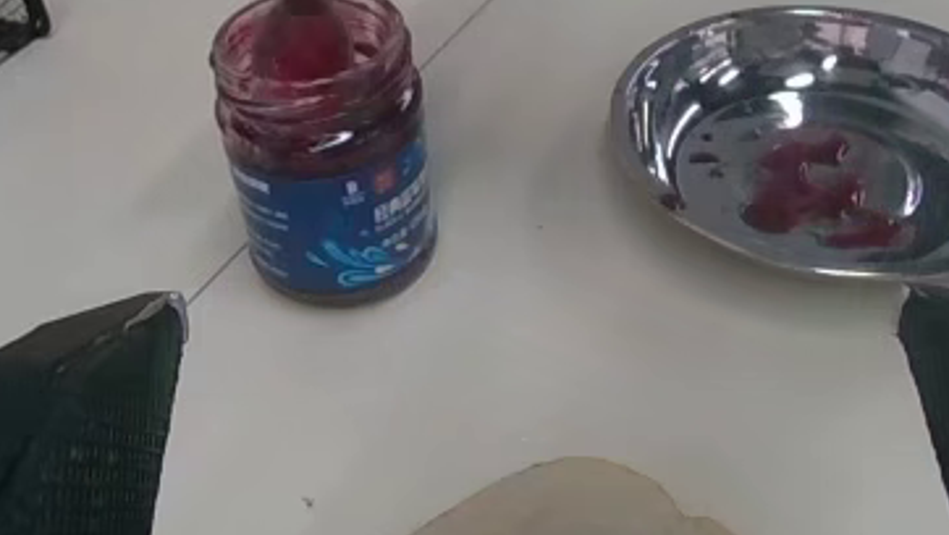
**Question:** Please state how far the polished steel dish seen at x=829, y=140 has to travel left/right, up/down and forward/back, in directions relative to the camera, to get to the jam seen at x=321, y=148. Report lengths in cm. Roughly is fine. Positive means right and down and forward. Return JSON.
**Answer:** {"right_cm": -16, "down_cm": 1, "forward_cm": -8}

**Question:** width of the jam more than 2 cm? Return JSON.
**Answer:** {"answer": true}

